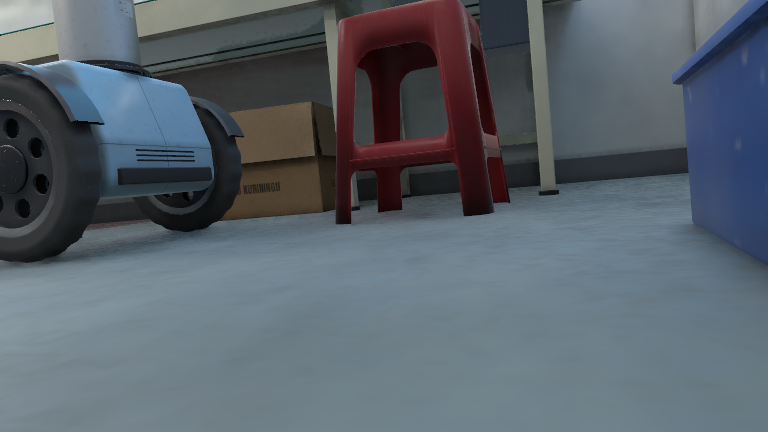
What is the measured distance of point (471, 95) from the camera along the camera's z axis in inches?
42.57

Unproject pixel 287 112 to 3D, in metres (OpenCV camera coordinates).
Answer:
(-0.314, -0.337, 1.743)

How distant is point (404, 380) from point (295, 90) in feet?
7.954

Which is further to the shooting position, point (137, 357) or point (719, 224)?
point (719, 224)

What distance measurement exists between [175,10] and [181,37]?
13.1 cm

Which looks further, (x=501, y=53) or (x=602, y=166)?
(x=602, y=166)

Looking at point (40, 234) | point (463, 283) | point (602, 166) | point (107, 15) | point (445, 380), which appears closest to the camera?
point (445, 380)

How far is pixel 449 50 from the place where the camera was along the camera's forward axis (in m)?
1.076

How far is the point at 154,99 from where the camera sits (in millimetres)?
1177

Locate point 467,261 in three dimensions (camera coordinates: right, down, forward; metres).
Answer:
(0.083, 0.045, 0.529)

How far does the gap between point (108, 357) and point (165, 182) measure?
884 millimetres

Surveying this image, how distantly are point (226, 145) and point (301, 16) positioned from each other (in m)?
0.648

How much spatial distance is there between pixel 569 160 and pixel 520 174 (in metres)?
0.203

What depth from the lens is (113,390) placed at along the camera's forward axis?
0.846 ft

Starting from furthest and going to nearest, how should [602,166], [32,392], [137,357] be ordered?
[602,166]
[137,357]
[32,392]

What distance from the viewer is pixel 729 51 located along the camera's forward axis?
1.402 ft

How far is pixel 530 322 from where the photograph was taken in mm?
303

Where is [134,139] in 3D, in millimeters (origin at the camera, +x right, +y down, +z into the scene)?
(-496, -152, 1063)

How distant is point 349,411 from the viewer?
20.9 centimetres

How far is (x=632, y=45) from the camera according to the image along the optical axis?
6.909ft

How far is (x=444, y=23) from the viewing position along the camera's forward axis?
3.540 feet

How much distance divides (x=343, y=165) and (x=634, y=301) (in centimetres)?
88.5

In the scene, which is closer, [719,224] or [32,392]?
[32,392]
